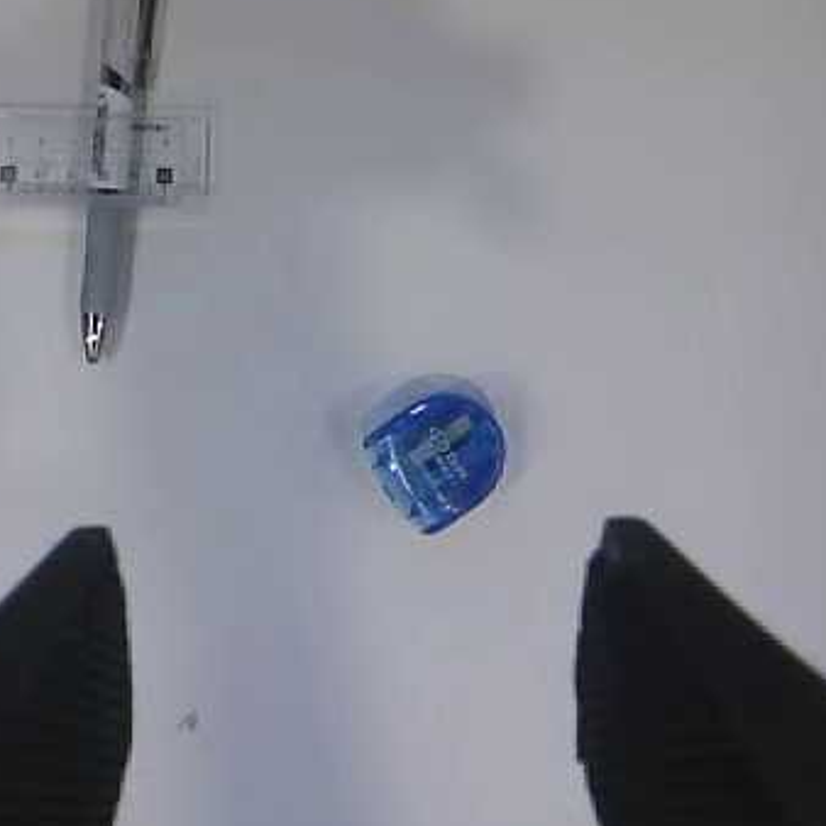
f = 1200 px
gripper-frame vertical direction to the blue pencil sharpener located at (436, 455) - Down
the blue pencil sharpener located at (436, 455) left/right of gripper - Right
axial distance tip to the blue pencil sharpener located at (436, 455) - 210mm
